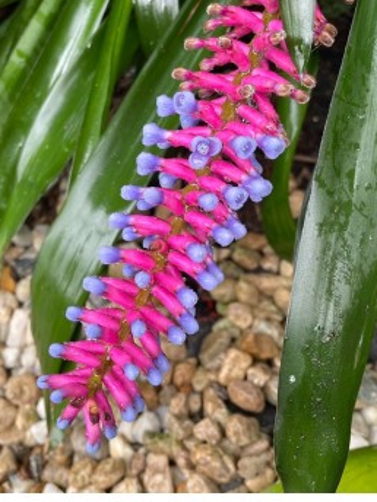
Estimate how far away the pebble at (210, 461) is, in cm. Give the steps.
Opposite edges: (193, 449), (234, 476)
Real size ~ 2.5 cm
Size in pixels = sqrt((234 - 193)**2 + (476 - 449)**2) = 49 px
Focal length ~ 630 px
Distance from the camera = focal length * real size / size in pixels = 630 * 2.5 / 49 = 32.1 cm
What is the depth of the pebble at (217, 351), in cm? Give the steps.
Opposite edges: (225, 330), (204, 367)
Real size ~ 2.3 cm
Size in pixels = sqrt((225 - 204)**2 + (367 - 330)**2) = 43 px
Distance from the camera = focal length * real size / size in pixels = 630 * 2.3 / 43 = 33.7 cm
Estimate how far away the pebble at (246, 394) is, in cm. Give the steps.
Opposite edges: (227, 384), (264, 408)
Real size ~ 2.3 cm
Size in pixels = sqrt((264 - 227)**2 + (408 - 384)**2) = 44 px
Distance from the camera = focal length * real size / size in pixels = 630 * 2.3 / 44 = 32.9 cm
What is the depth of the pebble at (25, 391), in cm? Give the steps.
Opposite edges: (4, 394), (41, 394)
Real size ~ 2.0 cm
Size in pixels = 41 - 4 = 37 px
Distance from the camera = focal length * real size / size in pixels = 630 * 2.0 / 37 = 34.1 cm
